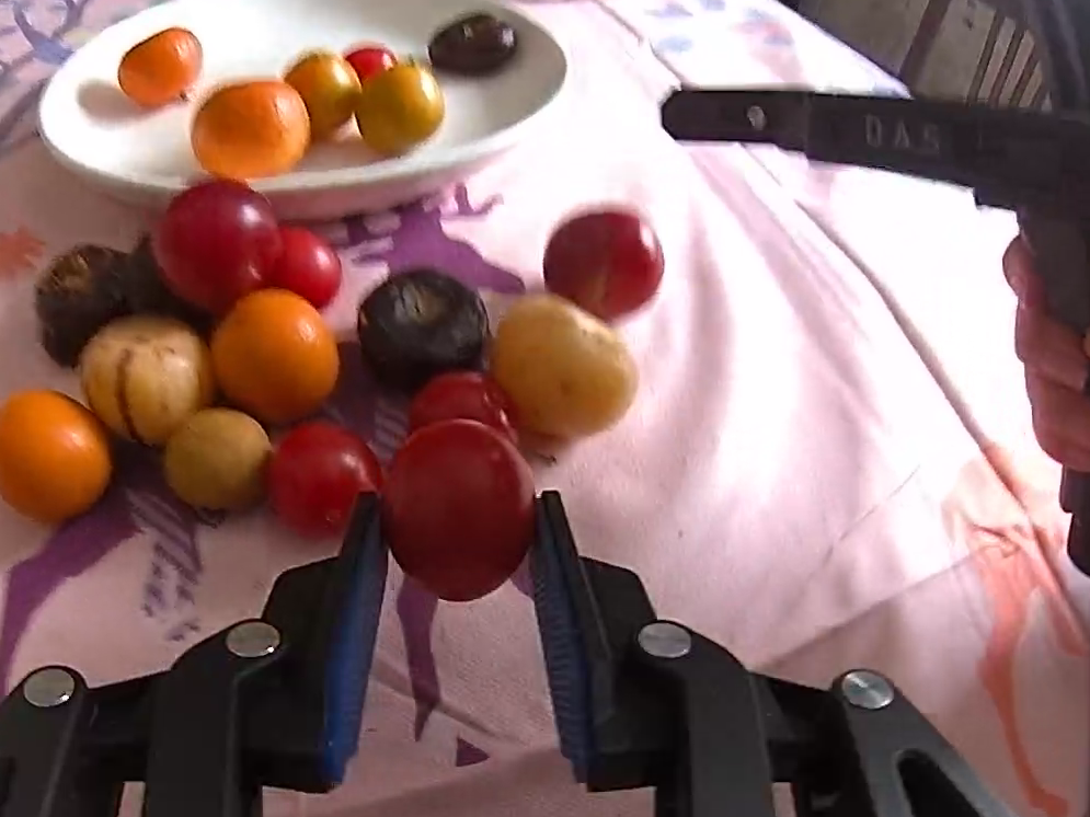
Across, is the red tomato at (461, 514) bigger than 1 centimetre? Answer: Yes.
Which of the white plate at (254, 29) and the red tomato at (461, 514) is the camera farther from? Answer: The white plate.
